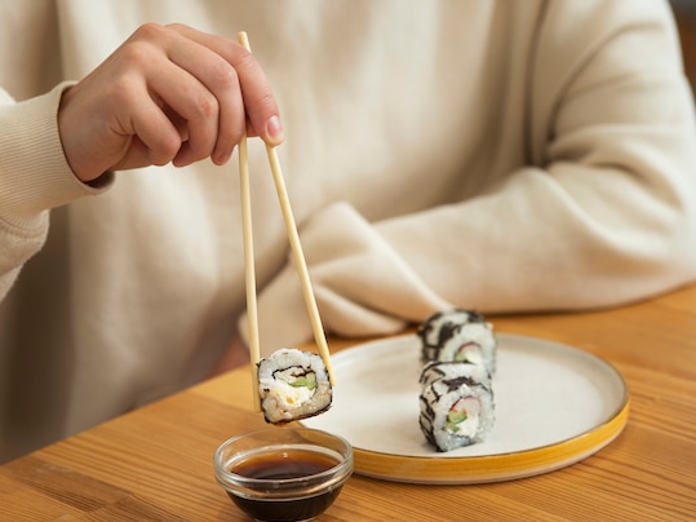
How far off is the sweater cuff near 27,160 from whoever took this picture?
Seen from the camera, the sweater cuff near 27,160 lies at a depth of 91.3 centimeters.
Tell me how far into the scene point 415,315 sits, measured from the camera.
The camera sees point 415,315 at a depth of 111.7 centimeters.
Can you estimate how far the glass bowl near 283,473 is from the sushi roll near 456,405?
The direct distance between the sushi roll near 456,405 and the glass bowl near 283,473 works out to 11.5 centimeters.
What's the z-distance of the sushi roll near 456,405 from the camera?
The sushi roll near 456,405 sits 86.6 centimeters from the camera.
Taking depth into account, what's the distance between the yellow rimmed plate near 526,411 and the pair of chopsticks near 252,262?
The real-world distance between the yellow rimmed plate near 526,411 and the pair of chopsticks near 252,262 is approximately 21.4 centimeters.
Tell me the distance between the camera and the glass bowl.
Seen from the camera, the glass bowl lies at a depth of 82.2 centimeters.
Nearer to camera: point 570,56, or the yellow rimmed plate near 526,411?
Looking at point 570,56 and the yellow rimmed plate near 526,411, what sits nearer the lens is the yellow rimmed plate near 526,411.
